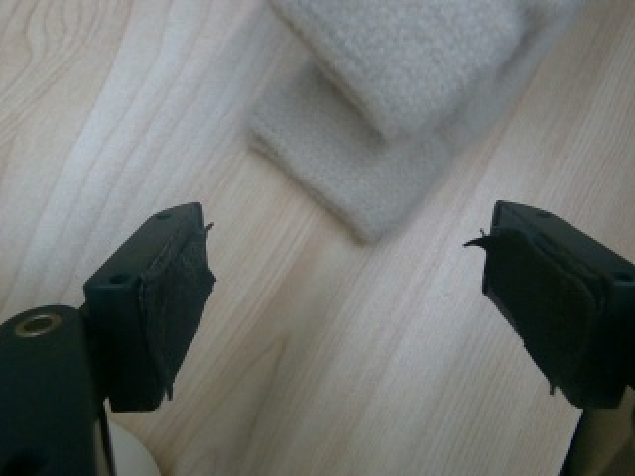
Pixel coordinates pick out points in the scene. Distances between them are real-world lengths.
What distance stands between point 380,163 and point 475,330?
8.1 centimetres

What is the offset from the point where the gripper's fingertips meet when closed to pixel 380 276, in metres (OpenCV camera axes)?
(0.021, 0.021, 0.073)

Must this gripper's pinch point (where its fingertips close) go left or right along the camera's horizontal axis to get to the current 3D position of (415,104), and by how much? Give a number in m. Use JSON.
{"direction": "right", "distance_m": 0.029}

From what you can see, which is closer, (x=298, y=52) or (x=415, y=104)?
(x=415, y=104)

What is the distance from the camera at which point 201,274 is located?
99mm

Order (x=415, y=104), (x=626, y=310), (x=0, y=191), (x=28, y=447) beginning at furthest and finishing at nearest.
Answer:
1. (x=0, y=191)
2. (x=415, y=104)
3. (x=626, y=310)
4. (x=28, y=447)

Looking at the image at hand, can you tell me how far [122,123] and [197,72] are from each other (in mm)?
39

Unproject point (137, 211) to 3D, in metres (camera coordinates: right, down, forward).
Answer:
(-0.072, -0.011, 0.173)

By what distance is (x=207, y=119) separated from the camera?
0.602 ft

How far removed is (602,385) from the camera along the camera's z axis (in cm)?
7.4

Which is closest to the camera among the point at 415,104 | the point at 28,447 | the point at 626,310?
the point at 28,447

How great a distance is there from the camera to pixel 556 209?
196 mm

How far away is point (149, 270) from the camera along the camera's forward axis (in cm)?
7.6

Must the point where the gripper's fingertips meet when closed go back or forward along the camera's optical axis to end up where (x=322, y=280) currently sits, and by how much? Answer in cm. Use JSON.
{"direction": "forward", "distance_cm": 6.9}

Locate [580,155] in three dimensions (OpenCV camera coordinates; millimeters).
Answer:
(125, -39, 203)

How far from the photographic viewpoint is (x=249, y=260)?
0.17 metres

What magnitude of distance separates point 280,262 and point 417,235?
0.06 metres

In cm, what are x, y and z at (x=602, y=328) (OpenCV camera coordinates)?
(4.7, 1.5, 7.0)

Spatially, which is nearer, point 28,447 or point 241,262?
point 28,447

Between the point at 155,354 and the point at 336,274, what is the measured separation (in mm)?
109

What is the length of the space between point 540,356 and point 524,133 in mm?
147

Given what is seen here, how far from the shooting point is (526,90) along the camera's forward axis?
8.10 inches

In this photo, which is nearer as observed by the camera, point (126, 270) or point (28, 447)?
point (28, 447)

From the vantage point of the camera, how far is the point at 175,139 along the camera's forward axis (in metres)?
0.18

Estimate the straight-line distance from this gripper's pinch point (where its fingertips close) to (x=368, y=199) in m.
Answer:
0.07

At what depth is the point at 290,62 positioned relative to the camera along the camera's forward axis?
19.3 cm

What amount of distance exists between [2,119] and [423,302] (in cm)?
18.8
